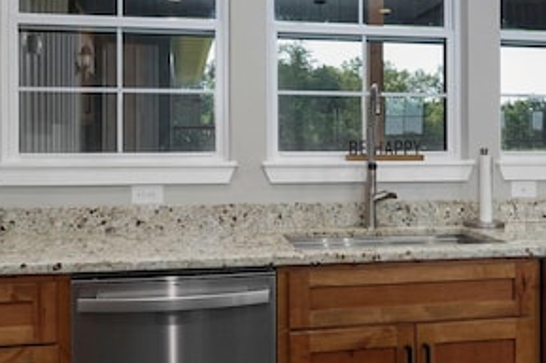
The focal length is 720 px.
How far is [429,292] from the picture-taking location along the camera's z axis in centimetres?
247

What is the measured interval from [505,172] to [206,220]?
1.34m

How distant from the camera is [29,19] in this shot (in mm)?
2923

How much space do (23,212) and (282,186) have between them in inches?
40.0

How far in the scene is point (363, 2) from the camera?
3.16 metres

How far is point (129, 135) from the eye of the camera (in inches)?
119

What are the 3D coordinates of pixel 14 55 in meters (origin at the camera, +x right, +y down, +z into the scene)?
(-1.03, -0.50, 2.92)

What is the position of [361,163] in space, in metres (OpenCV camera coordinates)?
(0.39, -0.08, 3.10)

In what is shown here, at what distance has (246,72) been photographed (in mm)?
2969

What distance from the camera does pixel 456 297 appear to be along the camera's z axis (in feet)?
8.14

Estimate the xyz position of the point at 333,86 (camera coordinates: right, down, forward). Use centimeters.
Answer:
(27, -43, 316)

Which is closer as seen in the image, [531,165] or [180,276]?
[180,276]

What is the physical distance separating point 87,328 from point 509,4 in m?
2.32

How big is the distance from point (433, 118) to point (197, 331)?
1.54m

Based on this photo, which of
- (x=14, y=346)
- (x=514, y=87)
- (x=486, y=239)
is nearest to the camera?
(x=14, y=346)

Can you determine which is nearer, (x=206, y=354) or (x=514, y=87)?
(x=206, y=354)

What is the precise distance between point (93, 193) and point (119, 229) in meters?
0.18

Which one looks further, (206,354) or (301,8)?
(301,8)

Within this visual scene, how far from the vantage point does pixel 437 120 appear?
324 centimetres

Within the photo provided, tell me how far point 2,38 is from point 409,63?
1.71 m

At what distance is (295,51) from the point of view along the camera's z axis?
3123 mm

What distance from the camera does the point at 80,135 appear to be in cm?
299

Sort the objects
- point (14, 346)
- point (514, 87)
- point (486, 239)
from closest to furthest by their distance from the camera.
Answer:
point (14, 346)
point (486, 239)
point (514, 87)
